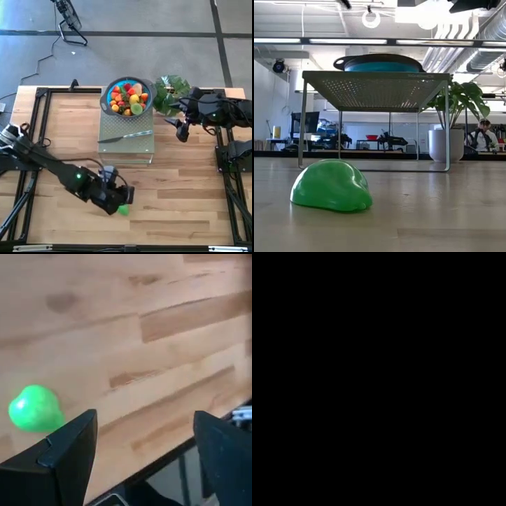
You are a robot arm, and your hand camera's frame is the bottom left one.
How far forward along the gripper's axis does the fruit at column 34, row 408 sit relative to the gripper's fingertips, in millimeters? The fruit at column 34, row 408 is 103 mm ahead.
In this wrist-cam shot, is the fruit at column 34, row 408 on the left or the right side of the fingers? Should be left.
